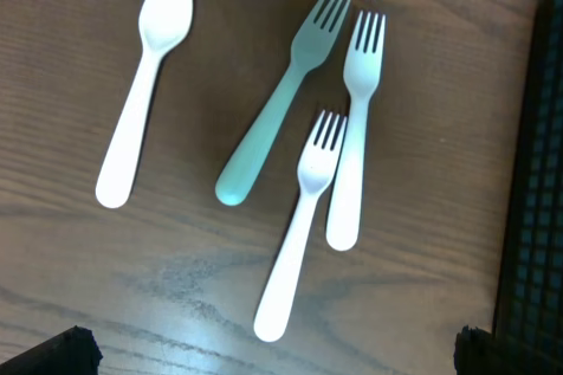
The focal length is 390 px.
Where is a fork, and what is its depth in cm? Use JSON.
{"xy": [321, 153], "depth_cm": 26.4}
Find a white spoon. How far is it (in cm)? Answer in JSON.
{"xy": [166, 17], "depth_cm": 25.4}
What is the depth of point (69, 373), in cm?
8.5
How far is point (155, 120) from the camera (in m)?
0.261
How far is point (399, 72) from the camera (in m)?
0.272
